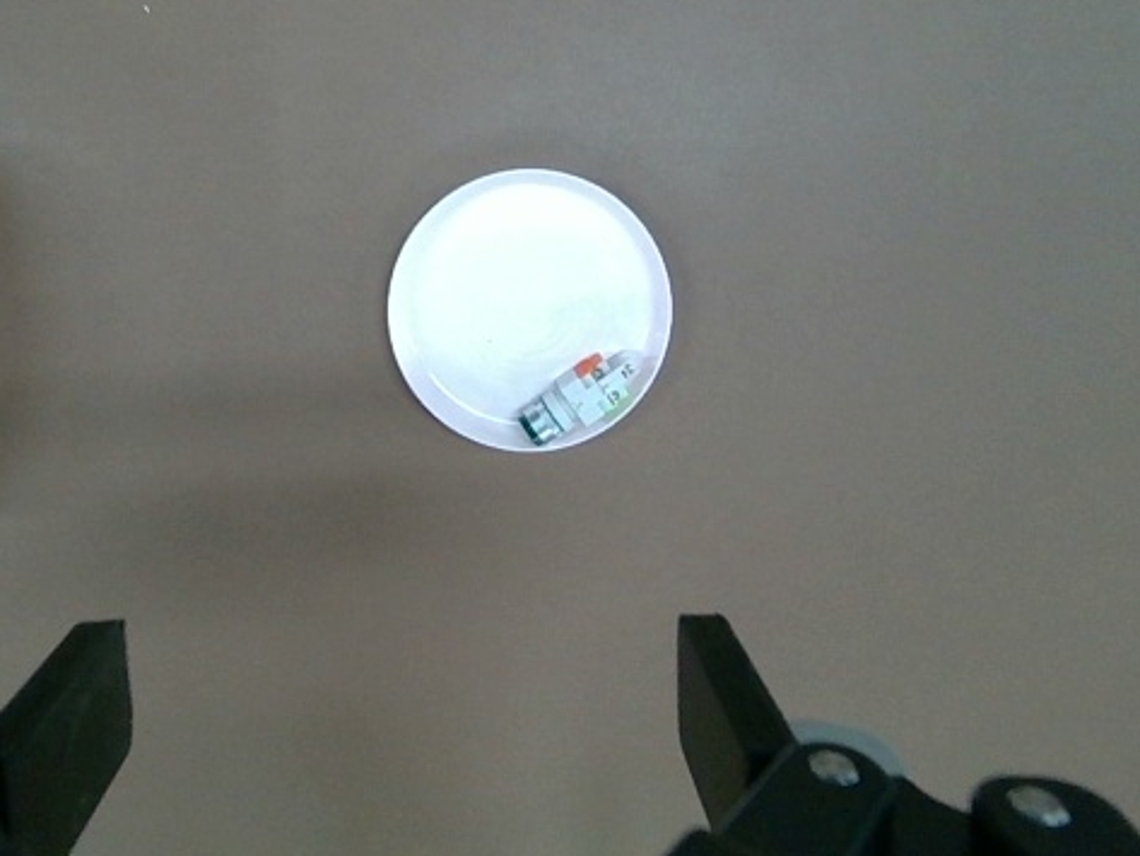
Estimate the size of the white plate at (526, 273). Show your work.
Real size ≈ 18.5 cm
Edges: (389, 309), (671, 309)
Apparent size = 671 − 389 = 282 px
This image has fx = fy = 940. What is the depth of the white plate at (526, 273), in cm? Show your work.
Depth = focal length × real size ÷ apparent size = 940 × 18.5 ÷ 282 = 61.7 cm
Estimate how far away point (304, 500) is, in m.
0.640
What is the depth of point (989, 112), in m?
0.607
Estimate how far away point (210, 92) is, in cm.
61.8
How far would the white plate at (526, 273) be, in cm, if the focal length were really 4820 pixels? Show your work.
Depth = focal length × real size ÷ apparent size = 4820 × 18.5 ÷ 282 = 316.2 cm
